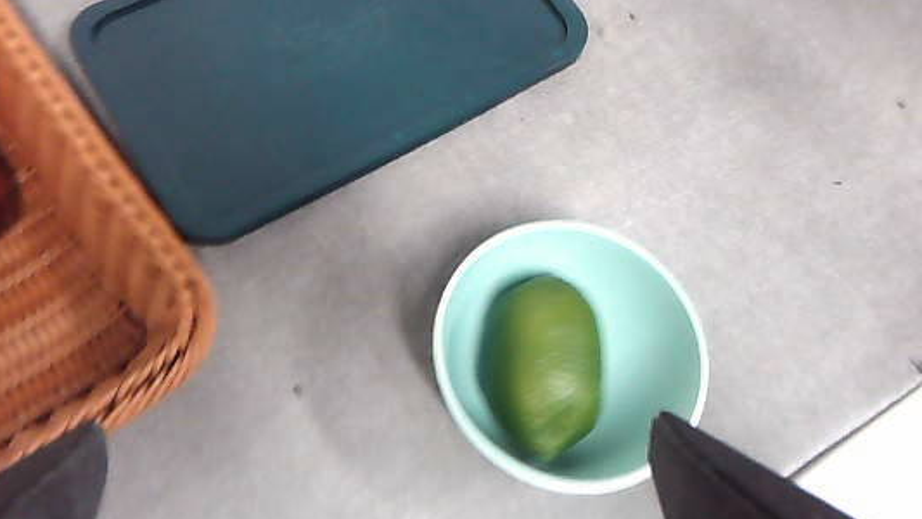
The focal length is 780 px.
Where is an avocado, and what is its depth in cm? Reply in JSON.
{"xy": [544, 362], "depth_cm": 34.5}
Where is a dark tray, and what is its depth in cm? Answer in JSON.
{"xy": [334, 40], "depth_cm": 44.8}
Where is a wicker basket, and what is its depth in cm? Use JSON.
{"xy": [146, 300], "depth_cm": 35.6}
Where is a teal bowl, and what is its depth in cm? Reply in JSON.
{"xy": [665, 336], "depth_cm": 35.9}
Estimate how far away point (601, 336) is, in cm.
36.0
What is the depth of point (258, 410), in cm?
37.4
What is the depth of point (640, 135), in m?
0.44
